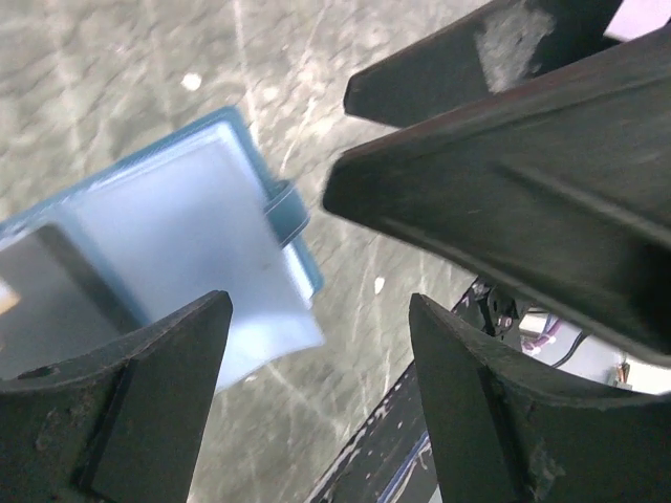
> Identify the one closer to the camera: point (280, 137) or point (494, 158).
point (494, 158)
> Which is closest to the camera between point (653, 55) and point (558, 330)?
point (653, 55)
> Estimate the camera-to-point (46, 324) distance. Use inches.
5.4
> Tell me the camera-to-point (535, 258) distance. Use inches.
3.4
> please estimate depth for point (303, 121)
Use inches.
8.5
